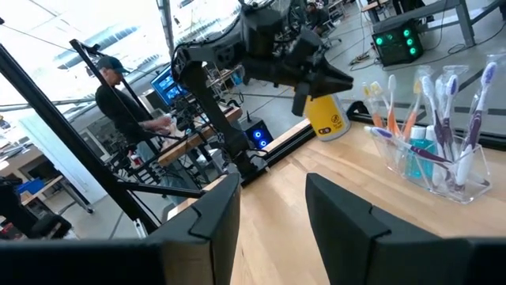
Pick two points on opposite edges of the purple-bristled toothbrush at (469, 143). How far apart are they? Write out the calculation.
Physical size ≈ 17.9 cm
Endpoints: (459, 187), (490, 63)
Size in the image = √((490 - 459)² + (187 - 63)²) = 128 px
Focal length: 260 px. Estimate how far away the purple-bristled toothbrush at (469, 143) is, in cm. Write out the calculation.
Depth = focal length · physical size / size in the image = 260 · 17.9 / 128 = 36.4 cm
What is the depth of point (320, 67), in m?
0.474
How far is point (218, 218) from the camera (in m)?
0.066
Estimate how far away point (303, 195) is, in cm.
62.1
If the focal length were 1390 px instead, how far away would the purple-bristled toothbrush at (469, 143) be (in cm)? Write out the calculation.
Depth = focal length · physical size / size in the image = 1390 · 17.9 / 128 = 194.4 cm
